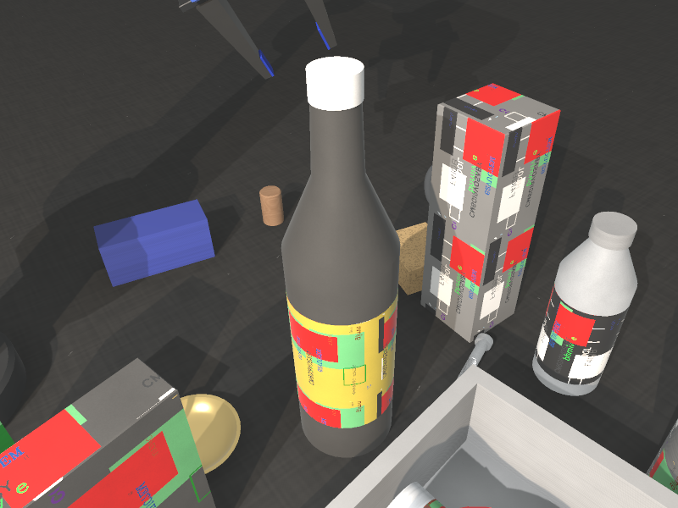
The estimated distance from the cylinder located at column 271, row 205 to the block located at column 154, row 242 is 14.1 centimeters.
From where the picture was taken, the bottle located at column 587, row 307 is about 43.5 centimeters away.
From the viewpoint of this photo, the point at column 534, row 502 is 42.1 centimeters away.
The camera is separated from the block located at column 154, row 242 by 61.4 centimeters.
